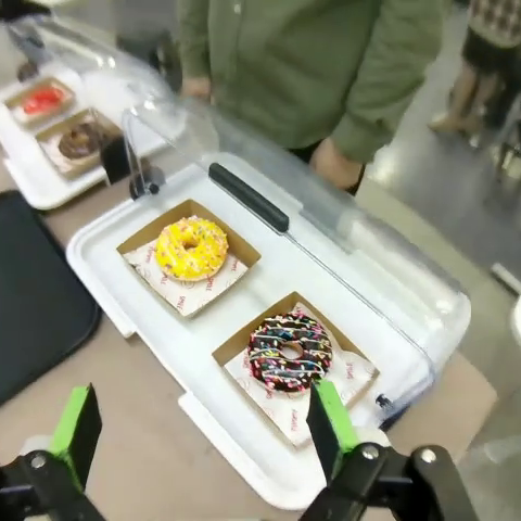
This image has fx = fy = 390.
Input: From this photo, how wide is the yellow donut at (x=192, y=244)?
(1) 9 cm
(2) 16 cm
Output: (1)
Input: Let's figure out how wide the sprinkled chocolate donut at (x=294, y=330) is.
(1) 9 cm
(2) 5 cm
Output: (1)
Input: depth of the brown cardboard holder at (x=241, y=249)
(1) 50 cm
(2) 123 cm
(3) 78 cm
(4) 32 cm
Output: (1)
